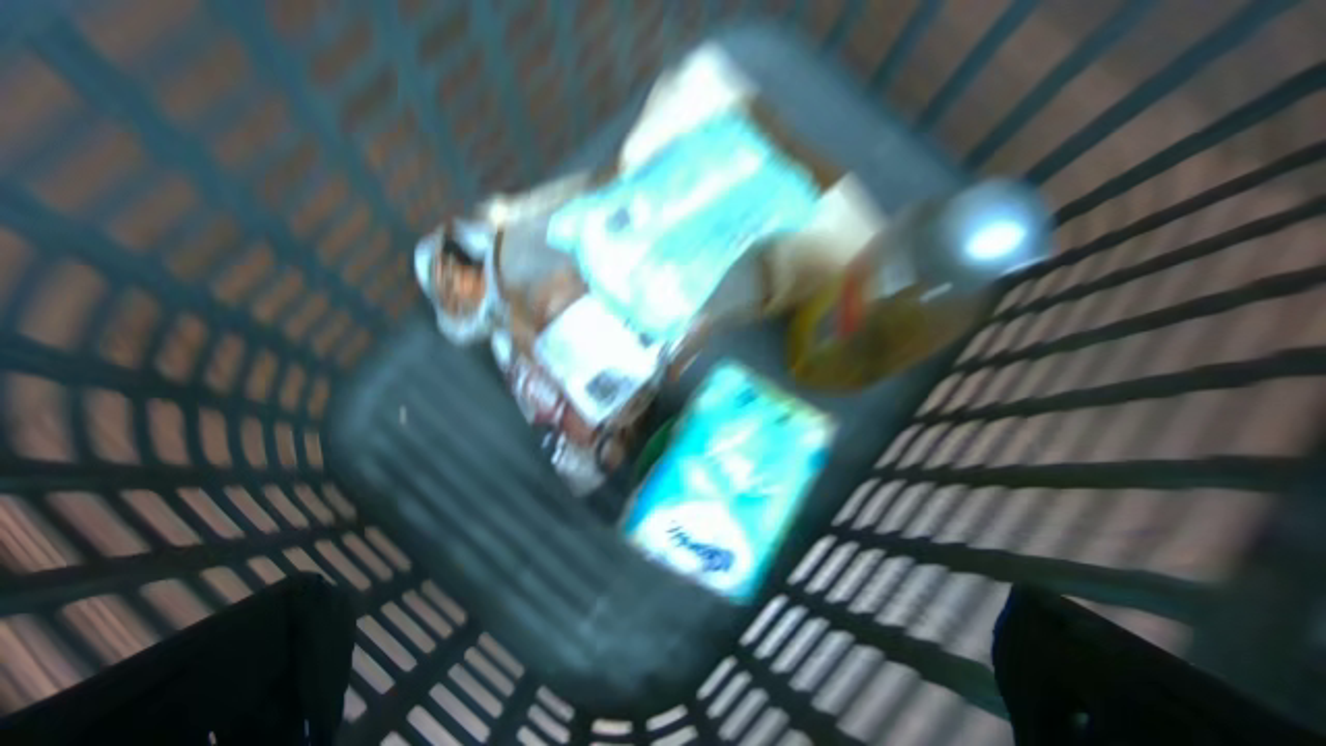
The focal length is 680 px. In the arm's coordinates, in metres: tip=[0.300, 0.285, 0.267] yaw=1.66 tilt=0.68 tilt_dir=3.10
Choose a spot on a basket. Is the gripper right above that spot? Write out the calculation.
Basket: pixel (260, 436)
Spot straight below the gripper: (610, 546)
Offset right in the picture ≈ -0.146 m
Offset up in the picture ≈ 0.045 m
Picture right, in the arm's axes = (cos(yaw), sin(yaw)) = (cos(1.66), sin(1.66)) = (-0.089, 0.996)
Picture up, in the arm's axes = (-sin(yaw), cos(yaw)) = (-0.996, -0.089)
Move = offset right × picture right + offset up × picture up = -0.146 × (-0.089, 0.996) + 0.045 × (-0.996, -0.089) = (-0.032, -0.149) m
New position = tip + move = (0.300, 0.285) + (-0.032, -0.149) = (0.268, 0.136) m
Distance to move = √((-0.032)² + (-0.149)²) = 0.152 m
Lined up (within 0.02 m)? 0.152 ≥ 0.02, so no
